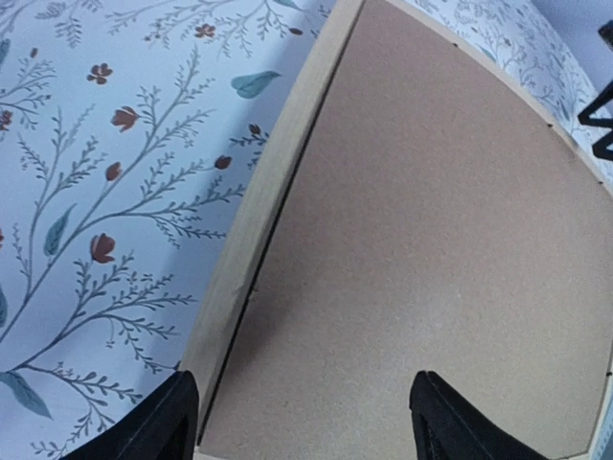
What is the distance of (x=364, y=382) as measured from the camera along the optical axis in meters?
0.165

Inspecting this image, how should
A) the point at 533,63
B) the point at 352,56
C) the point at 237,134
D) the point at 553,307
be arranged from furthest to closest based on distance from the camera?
the point at 533,63, the point at 553,307, the point at 352,56, the point at 237,134

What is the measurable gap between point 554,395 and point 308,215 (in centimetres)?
29.4

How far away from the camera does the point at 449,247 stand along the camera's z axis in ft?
0.646

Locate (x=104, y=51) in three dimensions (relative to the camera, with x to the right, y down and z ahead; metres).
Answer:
(-0.127, -0.112, 0.162)

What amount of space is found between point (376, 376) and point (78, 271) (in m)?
0.172

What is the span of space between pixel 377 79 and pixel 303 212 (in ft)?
0.359

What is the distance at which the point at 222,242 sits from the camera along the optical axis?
0.546ft

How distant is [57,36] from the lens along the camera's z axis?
153 mm

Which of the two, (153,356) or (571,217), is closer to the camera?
(153,356)

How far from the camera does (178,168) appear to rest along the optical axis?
0.544 feet

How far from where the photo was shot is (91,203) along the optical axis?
14.8 centimetres

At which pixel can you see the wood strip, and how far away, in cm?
[263,201], 16.5 cm

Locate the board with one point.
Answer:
(431, 241)

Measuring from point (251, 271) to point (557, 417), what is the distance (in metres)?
0.334

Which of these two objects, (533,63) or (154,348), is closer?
(154,348)

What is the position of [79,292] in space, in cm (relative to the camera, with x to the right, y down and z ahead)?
(-11.6, 3.5, 13.9)

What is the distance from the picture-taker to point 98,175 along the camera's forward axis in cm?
15.2

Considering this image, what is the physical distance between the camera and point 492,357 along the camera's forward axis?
0.197 meters
